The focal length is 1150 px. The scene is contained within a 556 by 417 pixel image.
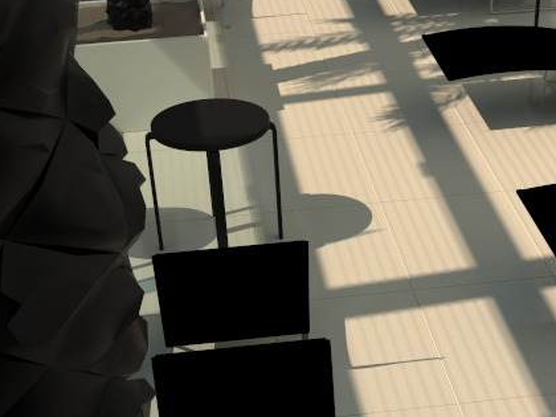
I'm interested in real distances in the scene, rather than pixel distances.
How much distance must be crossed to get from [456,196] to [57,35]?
7.27 m

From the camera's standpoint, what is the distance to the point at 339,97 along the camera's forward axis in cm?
930

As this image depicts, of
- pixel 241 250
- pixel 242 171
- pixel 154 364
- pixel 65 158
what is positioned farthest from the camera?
pixel 242 171

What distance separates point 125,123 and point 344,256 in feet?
8.27

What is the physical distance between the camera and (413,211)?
7.52 m

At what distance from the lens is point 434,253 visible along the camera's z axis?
23.0 ft

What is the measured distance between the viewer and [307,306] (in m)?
5.60

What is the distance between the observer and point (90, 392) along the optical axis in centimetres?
58

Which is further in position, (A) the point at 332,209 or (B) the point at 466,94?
(B) the point at 466,94

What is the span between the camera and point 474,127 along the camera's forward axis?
8.65 m

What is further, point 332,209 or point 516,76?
point 516,76

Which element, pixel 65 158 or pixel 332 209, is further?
pixel 332 209

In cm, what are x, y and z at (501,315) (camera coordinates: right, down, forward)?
(122, 57, 634)

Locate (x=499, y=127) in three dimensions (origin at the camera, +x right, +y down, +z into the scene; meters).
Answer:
(1.60, -0.57, 8.63)

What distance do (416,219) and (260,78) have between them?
273cm

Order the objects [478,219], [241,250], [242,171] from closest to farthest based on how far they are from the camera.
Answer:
[241,250], [478,219], [242,171]

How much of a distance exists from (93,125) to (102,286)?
0.07 metres

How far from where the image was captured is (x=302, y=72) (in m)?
9.82

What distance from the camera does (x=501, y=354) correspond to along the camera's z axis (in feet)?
19.7

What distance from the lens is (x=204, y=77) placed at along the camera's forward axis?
877 cm

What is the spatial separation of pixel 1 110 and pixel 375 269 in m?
6.42

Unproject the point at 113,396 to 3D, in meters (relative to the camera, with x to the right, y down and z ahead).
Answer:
(-0.09, 0.09, 0.59)

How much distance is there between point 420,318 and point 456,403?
82 centimetres
